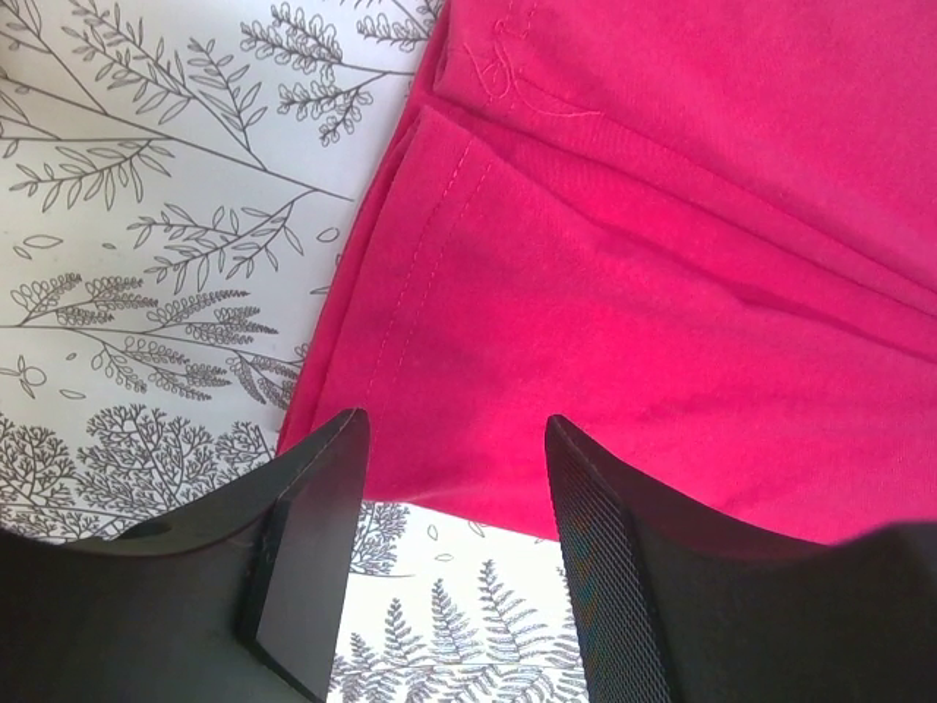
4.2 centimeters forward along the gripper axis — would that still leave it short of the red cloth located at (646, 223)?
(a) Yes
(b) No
a

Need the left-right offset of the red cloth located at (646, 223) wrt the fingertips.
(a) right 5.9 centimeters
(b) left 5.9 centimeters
a

